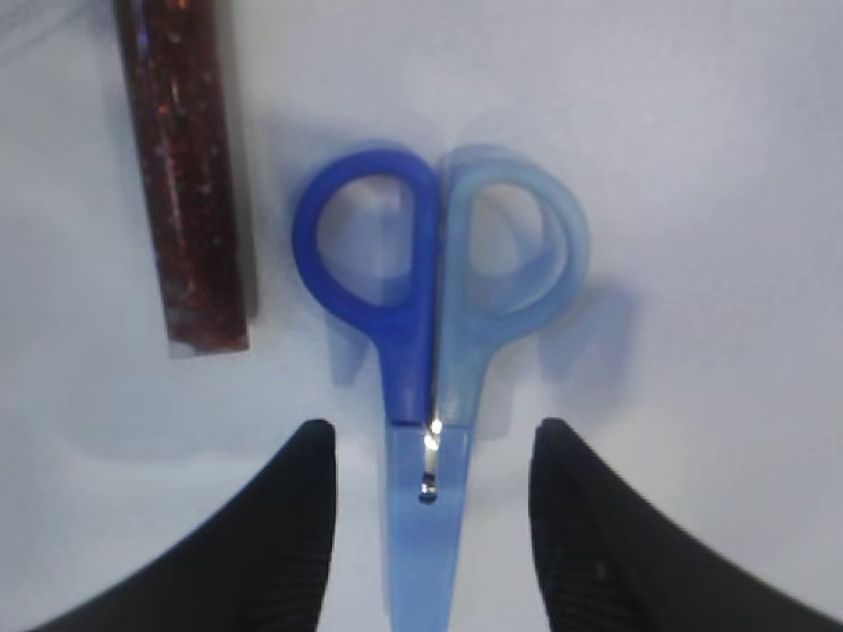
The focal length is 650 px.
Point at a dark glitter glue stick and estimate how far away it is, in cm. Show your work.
Pixel: (185, 170)
Edges: (144, 179), (229, 169)
Size in pixels = √((229 − 144)² + (179 − 169)²) = 86 px
Real size ≈ 1.3 cm
Distance = focal length × real size / size in pixels = 650 × 1.3 / 86 = 9.8 cm
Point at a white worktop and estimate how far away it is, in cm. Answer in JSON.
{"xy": [711, 159], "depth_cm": 11.4}
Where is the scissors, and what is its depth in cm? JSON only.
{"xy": [434, 381], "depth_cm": 12.6}
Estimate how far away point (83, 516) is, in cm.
14.7
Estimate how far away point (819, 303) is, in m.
0.13
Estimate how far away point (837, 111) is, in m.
0.11
